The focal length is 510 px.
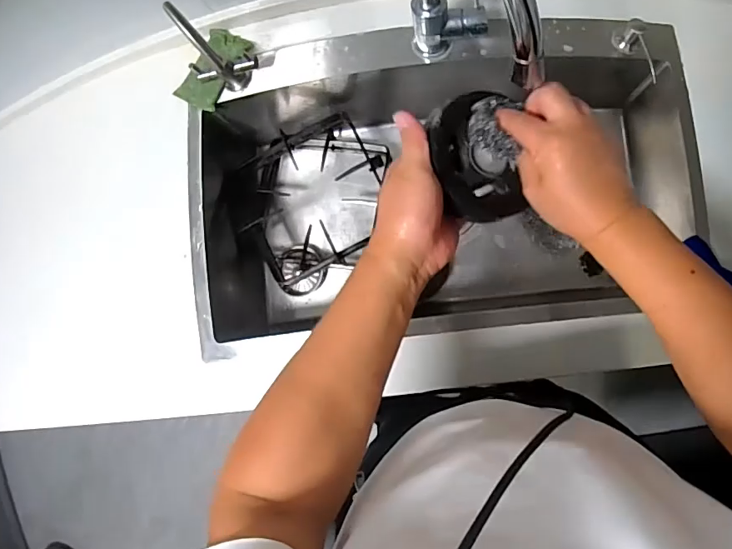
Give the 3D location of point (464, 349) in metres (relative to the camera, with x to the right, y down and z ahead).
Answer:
(0.126, 0.097, 0.645)

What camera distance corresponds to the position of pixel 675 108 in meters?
0.628

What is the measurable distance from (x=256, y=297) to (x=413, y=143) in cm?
52.0

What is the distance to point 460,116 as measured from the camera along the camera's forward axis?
453mm

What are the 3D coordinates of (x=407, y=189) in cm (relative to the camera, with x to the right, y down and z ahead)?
(3.4, -7.2, 42.8)

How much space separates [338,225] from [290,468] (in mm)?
595

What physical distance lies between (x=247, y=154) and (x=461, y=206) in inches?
20.36

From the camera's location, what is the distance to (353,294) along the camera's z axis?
418 mm

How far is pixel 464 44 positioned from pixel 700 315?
1.706 ft

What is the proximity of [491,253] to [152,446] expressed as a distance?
1.279 m

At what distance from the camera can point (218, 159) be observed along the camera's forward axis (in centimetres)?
79.2

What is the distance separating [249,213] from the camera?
86.8cm

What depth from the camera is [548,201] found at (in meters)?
0.404

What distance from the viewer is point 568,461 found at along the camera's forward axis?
0.304m

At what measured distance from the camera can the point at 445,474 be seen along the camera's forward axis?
1.119ft

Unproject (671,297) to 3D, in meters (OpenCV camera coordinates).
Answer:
(0.223, 0.011, 0.329)

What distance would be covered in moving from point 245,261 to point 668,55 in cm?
75.8

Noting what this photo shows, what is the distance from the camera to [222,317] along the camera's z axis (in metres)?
0.739
